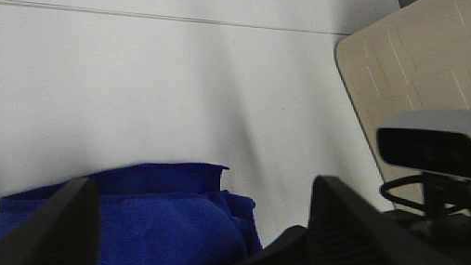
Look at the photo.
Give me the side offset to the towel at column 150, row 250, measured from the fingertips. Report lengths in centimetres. Something like 2.8 cm left.
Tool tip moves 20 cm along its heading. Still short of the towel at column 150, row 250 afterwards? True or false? False
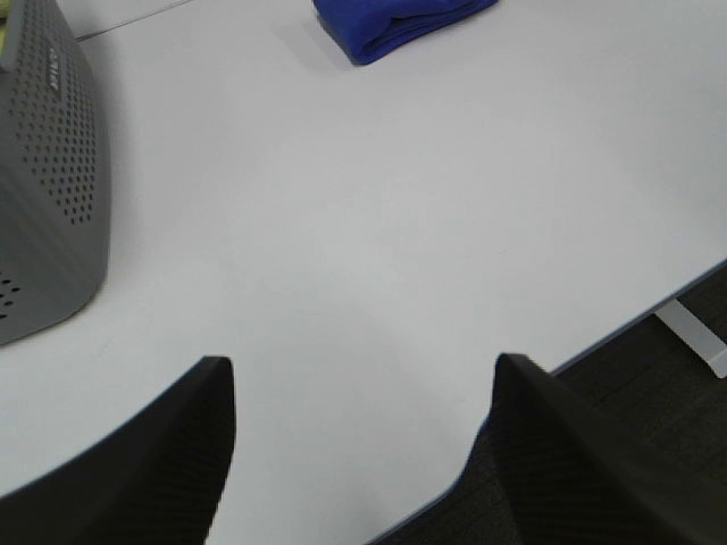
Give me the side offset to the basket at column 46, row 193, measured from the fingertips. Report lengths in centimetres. Something like 19.9 cm left.
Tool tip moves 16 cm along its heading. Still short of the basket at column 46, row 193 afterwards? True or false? True
